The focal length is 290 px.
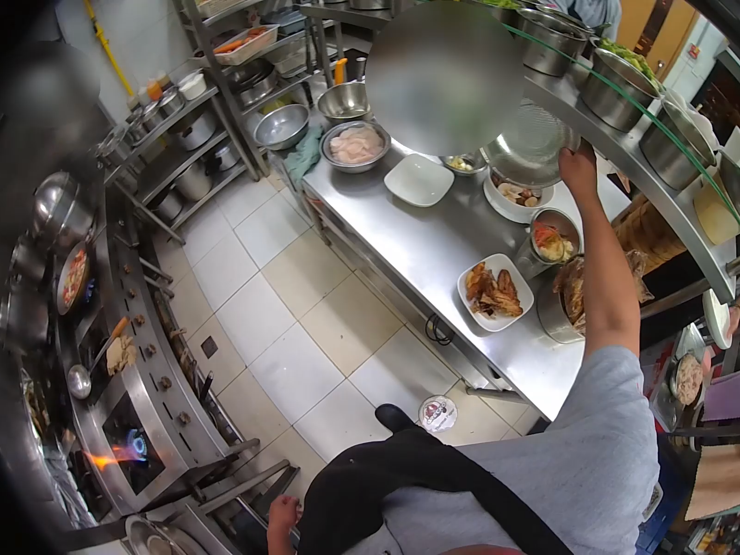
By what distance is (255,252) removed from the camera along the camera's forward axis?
1708 mm

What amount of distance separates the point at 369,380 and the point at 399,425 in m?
0.28

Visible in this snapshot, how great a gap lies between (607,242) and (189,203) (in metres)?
2.17

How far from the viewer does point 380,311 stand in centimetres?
144.4

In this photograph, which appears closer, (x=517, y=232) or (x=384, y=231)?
(x=517, y=232)

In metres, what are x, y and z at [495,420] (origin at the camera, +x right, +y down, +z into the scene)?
(0.643, 0.763, 1.255)

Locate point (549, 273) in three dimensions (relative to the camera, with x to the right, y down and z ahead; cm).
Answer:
(42.6, -0.8, 58.1)

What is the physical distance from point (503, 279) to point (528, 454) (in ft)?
1.49

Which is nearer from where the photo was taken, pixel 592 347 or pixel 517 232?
pixel 592 347

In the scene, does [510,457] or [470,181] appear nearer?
[510,457]

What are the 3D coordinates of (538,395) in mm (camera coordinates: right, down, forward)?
(370, 270, 517)

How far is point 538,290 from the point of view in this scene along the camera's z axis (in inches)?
23.06

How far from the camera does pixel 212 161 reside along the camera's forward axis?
1554 mm

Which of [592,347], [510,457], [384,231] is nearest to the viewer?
[510,457]

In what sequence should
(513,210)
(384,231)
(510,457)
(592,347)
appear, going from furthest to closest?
(384,231) > (513,210) > (592,347) > (510,457)

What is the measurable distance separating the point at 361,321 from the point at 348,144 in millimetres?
953

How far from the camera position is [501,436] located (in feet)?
4.10

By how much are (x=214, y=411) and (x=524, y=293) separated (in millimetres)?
1465

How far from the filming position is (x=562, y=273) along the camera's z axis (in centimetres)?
45.4

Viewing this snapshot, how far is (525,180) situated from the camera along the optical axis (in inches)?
24.39

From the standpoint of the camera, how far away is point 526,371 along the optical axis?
0.55 metres

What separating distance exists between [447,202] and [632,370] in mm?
584

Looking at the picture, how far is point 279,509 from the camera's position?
18.80 inches
